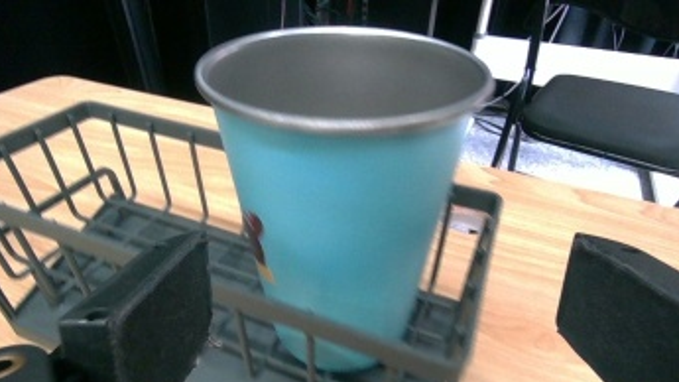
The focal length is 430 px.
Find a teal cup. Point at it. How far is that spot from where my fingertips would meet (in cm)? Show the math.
Where the fingertips would meet: at (375, 261), depth ~ 11.2 cm
Teal cup: at (343, 103), depth ~ 16.8 cm
Ahead = object depth - fingertip depth = 16.8 - 11.2 = 5.6 cm
Right of the fingertips ~ -0.8 cm
Down from the fingertips ~ -5.9 cm
Distance = sqrt(ahead**2 + right**2 + down**2) = sqrt(5.6**2 + (-0.8)**2 + (-5.9)**2) = 8.2 cm
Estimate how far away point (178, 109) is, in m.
0.484
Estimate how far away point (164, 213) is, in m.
0.261
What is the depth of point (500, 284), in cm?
28.1
